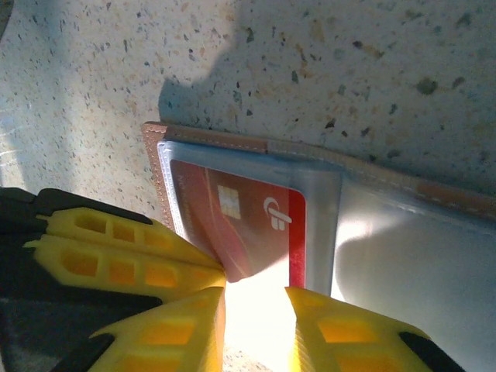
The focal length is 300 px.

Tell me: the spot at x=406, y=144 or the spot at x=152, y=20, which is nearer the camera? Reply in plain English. The spot at x=406, y=144, by the look of it.
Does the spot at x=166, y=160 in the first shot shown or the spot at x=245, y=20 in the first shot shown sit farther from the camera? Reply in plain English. The spot at x=166, y=160 in the first shot shown lies farther out.
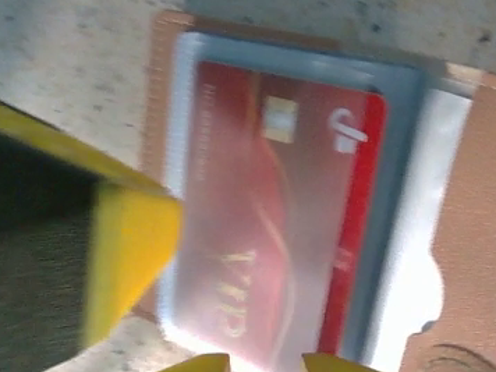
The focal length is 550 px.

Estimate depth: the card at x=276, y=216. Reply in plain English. Its depth is about 0.145 meters.
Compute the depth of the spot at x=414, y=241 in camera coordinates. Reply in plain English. The depth is 0.143 meters.
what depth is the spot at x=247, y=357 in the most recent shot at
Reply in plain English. Roughly 0.161 meters.
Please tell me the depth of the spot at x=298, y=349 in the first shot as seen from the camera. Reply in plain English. 0.066 meters, roughly.
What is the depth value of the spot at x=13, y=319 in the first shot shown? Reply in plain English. 0.065 meters from the camera.
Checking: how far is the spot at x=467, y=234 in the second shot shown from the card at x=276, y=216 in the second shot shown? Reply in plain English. ~0.049 meters
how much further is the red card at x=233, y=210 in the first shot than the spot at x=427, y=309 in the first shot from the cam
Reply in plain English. Looks like 0.022 meters.
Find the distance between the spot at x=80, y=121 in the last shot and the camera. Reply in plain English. The spot at x=80, y=121 in the last shot sits about 0.196 meters away.
